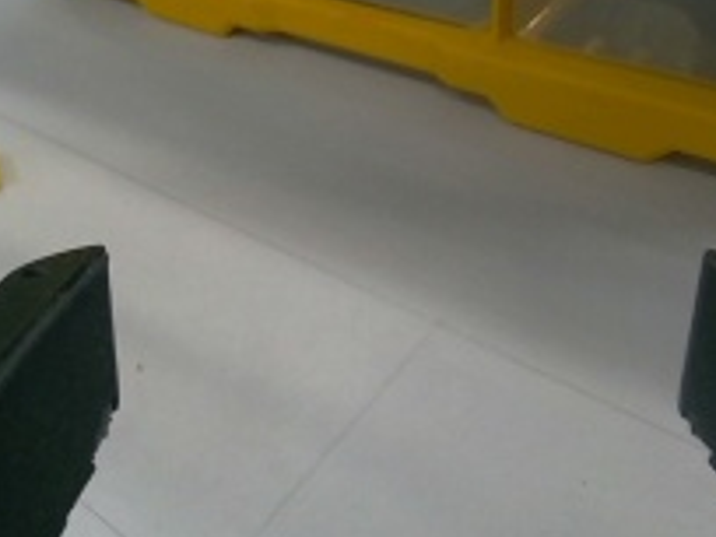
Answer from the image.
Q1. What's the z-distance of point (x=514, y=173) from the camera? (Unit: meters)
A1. 0.260 meters

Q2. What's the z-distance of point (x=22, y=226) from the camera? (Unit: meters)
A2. 0.261 meters

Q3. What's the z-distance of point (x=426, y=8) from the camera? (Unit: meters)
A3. 0.282 meters

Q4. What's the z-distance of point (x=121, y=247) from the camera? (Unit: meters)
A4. 0.249 meters

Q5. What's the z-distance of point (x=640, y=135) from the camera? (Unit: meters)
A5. 0.245 meters

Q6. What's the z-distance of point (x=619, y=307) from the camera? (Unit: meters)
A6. 0.216 meters

